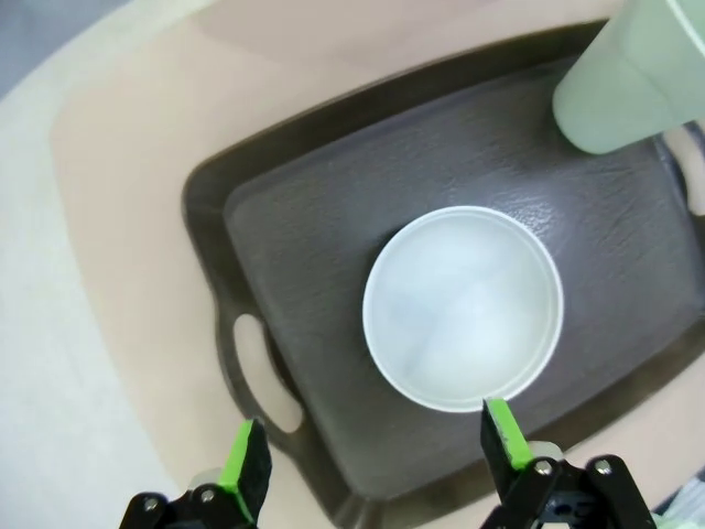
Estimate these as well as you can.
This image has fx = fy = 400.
Can you estimate how far the white bowl seen at 463,308 is from point 671,218, in cm?
The distance of point 671,218 from the white bowl seen at 463,308 is about 24.4 cm.

Looking at this photo, what's the depth of the white bowl seen at 463,308, in cm?
The white bowl seen at 463,308 sits 25.3 cm from the camera.

Tell me the distance from the camera to point 249,79. (Unit: cm)
Seen from the camera, point 249,79 lies at a depth of 25.7 cm.

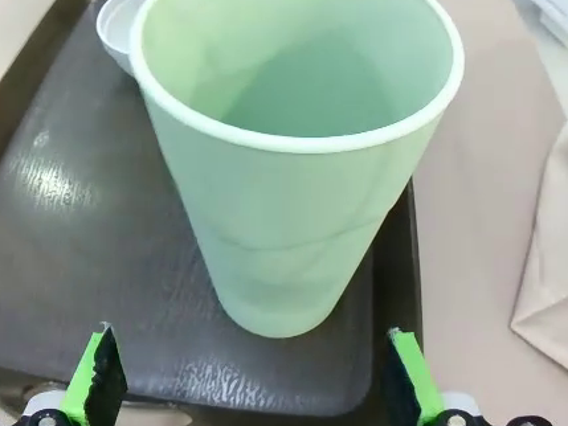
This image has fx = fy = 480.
Can you estimate how far point 490,327 is from point 28,94, in cm?
The distance of point 28,94 from point 490,327 is about 34.9 cm.

Looking at this photo, what's the depth of point 457,46, in cm?
Point 457,46 sits 11.6 cm from the camera.

Tell me the distance from the camera to point 150,195. (Unit: cm)
Seen from the camera, point 150,195 lies at a depth of 27.6 cm.

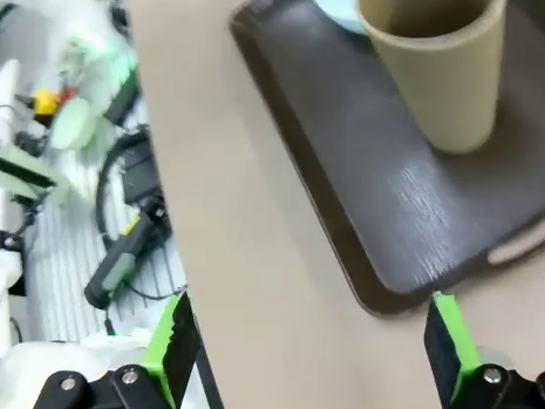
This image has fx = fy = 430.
Can you estimate how far point 137,107 is from the tan tumbler seen at 442,45, in cm?
The distance of the tan tumbler seen at 442,45 from point 137,107 is about 69.7 cm.

Looking at this photo, what's the depth of point 356,294, in cm?
Point 356,294 sits 31.1 cm from the camera.

Tell me the distance from the camera to point 68,327. (Unit: cm)
Seen from the camera, point 68,327 lies at a depth of 70.9 cm.

